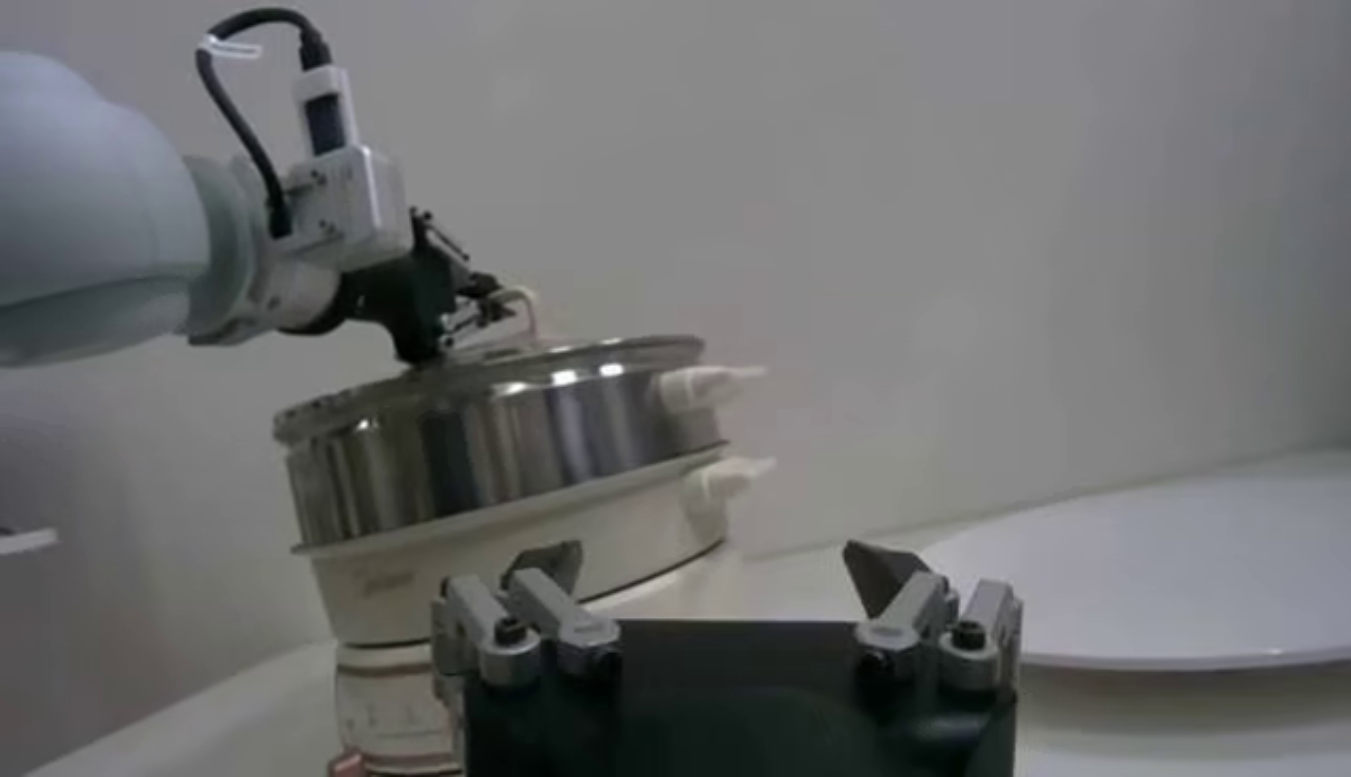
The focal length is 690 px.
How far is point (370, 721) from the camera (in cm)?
37.2
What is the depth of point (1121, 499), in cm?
63.1
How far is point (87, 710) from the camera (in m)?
1.006
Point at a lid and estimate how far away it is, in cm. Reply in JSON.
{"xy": [518, 359], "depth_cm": 38.0}
